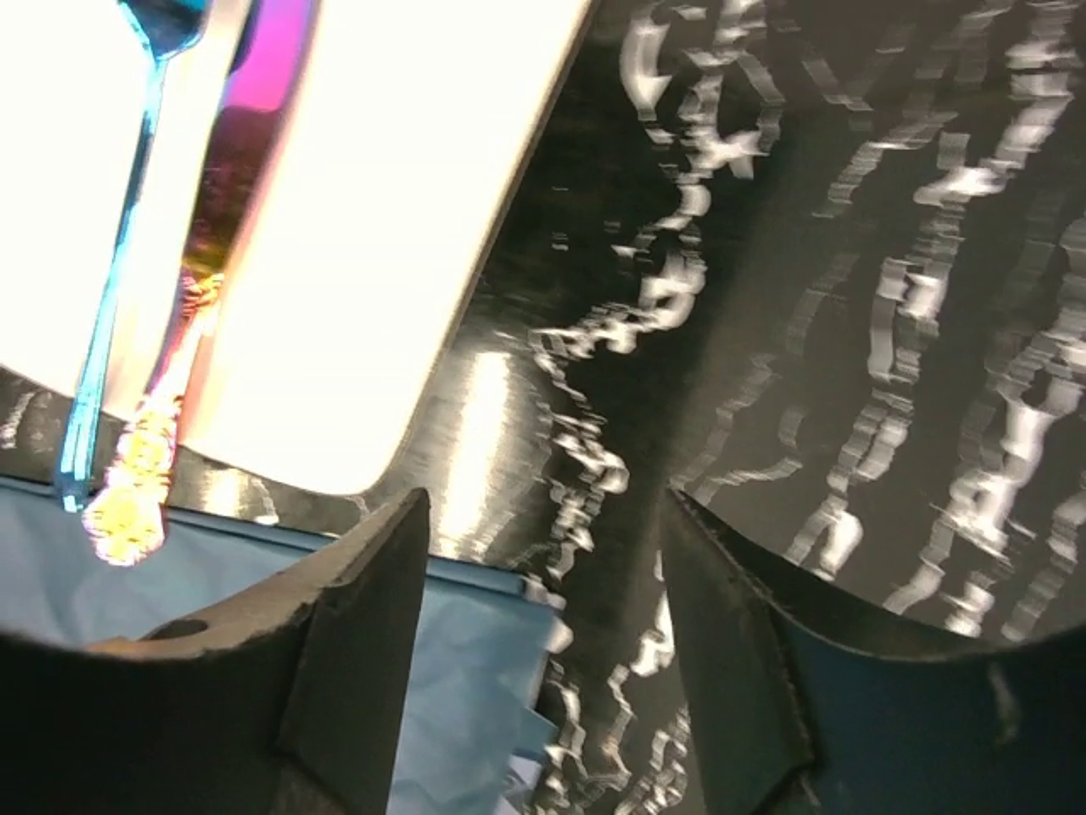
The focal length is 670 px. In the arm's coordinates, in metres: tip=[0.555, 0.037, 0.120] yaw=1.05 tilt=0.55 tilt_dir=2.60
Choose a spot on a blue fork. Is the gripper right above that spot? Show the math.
Blue fork: pixel (167, 26)
Where the gripper would land: (541, 378)
Offset right in the image ≈ -0.100 m
Offset up in the image ≈ 0.110 m
Image right, in the arm's axes = (cos(yaw), sin(yaw)) = (cos(1.05), sin(1.05)) = (0.498, 0.867)
Image up, in the arm's axes = (-sin(yaw), cos(yaw)) = (-0.867, 0.498)
Move = offset right × image right + offset up × image up = -0.100 × (0.498, 0.867) + 0.110 × (-0.867, 0.498) = (-0.145, -0.032) m
Goal = tip + move = (0.555, 0.037) + (-0.145, -0.032) = (0.410, 0.005) m
Distance to move = √((-0.145)² + (-0.032)²) = 0.148 m
Lined up (within 0.02 m)? 0.148 ≥ 0.02, so no
